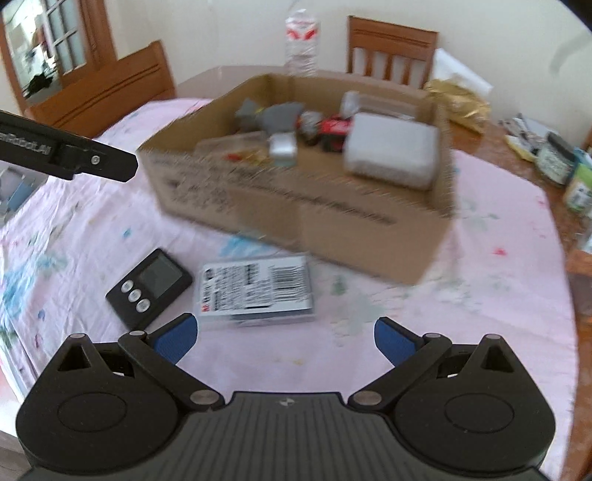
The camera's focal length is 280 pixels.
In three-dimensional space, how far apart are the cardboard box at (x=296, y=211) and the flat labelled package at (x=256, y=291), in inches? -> Around 2.4 in, point to point.
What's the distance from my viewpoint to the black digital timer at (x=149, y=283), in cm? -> 19.9 cm, roughly.
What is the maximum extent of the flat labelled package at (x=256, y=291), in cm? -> Roughly 8.4 cm at its longest.
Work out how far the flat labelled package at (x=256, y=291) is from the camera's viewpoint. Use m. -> Close to 0.191 m.
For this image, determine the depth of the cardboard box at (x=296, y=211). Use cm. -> Depth: 18.2 cm.
